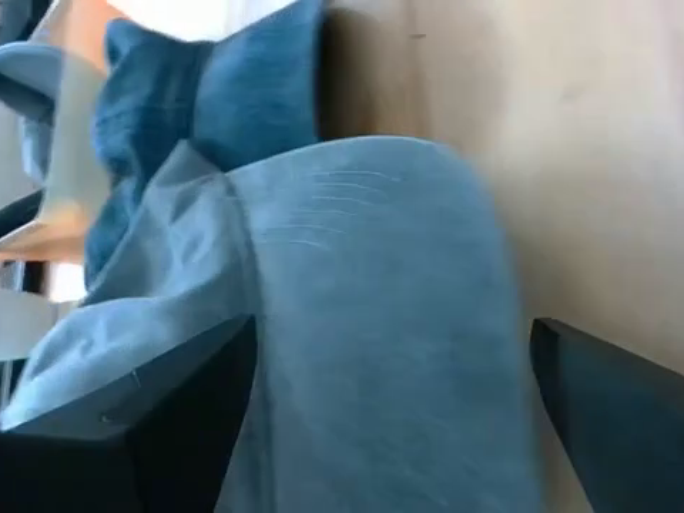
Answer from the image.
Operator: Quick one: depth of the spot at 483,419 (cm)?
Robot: I'd estimate 10.7 centimeters.
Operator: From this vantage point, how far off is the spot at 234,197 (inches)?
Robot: Maybe 7.0 inches.
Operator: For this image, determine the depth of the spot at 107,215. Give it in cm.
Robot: About 27.2 centimeters from the camera.
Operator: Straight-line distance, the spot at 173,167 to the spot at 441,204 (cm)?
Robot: ~14.0 centimeters
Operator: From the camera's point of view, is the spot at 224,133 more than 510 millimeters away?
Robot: no
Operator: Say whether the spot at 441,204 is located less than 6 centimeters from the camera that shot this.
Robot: no
